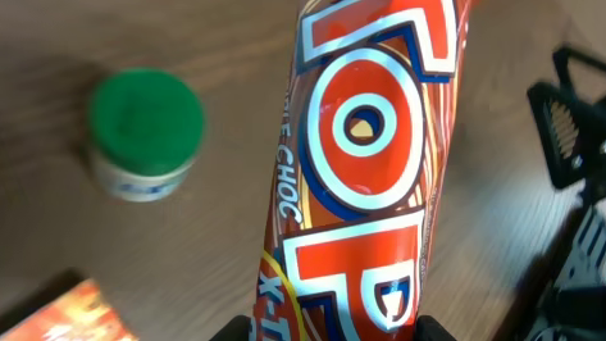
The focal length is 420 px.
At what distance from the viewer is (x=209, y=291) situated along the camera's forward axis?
320 millimetres

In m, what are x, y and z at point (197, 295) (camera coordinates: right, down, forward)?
(-0.079, 0.095, 0.316)

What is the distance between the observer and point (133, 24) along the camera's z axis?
0.376 m

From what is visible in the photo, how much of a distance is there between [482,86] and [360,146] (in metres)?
0.560

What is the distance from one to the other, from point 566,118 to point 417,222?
0.896ft

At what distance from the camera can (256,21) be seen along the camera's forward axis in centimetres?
43.8

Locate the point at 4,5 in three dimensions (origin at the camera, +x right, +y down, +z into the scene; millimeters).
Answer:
(-227, -125, 335)

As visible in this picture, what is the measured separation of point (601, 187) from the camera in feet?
0.980

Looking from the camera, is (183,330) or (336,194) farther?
(183,330)

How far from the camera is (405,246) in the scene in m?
0.078

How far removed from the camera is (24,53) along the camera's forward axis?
32.9 centimetres

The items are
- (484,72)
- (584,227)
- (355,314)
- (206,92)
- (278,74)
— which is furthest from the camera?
(484,72)

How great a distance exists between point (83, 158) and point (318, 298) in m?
0.294

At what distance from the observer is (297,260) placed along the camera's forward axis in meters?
0.079

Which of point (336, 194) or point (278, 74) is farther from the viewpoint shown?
point (278, 74)

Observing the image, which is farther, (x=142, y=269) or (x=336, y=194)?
(x=142, y=269)

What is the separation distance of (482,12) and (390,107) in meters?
0.663

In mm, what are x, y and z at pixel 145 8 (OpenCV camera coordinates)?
(-140, -145, 387)

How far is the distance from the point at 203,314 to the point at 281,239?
25.9 cm

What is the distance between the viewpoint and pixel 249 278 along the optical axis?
337 millimetres

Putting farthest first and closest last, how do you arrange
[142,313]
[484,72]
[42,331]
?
[484,72] > [142,313] > [42,331]

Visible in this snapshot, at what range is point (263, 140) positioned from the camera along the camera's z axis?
389mm

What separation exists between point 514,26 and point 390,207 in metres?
0.724
